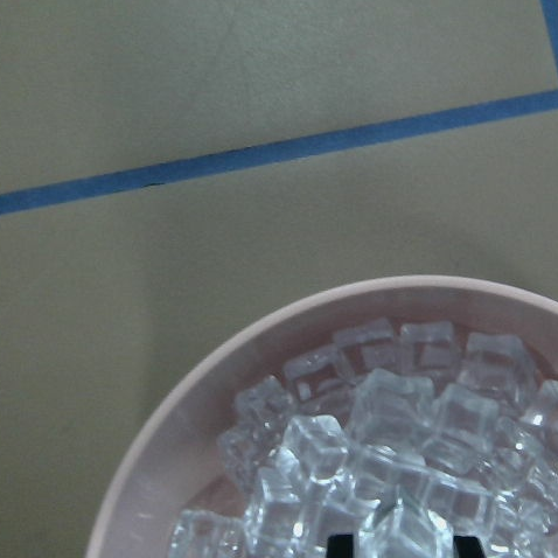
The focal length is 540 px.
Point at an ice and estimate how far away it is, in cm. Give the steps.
Pixel: (497, 368)
Edge pixels: (463, 362), (535, 381)
Apparent span = √((535 − 463)² + (381 − 362)²) = 74 px
Actual span ≈ 2.8 cm
Distance from the camera = focal length × actual span ÷ apparent span = 540 × 2.8 ÷ 74 = 20.4 cm
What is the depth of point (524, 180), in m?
0.265
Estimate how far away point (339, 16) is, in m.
0.270
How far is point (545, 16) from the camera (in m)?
0.272
